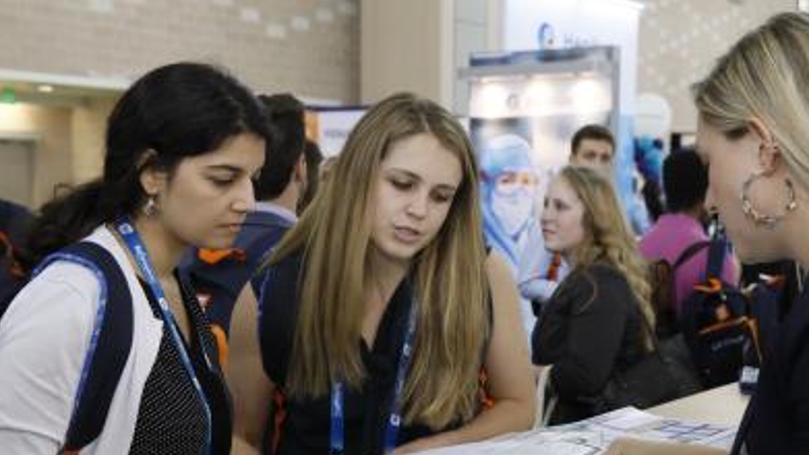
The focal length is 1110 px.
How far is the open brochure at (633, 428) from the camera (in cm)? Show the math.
Edges: (551, 428), (736, 430)
Physical span ~ 34.6 cm
Span in the image = sqrt((736 - 551)**2 + (430 - 428)**2) = 185 px
Distance = focal length * physical span / span in the image = 1110 * 34.6 / 185 = 207.6 cm
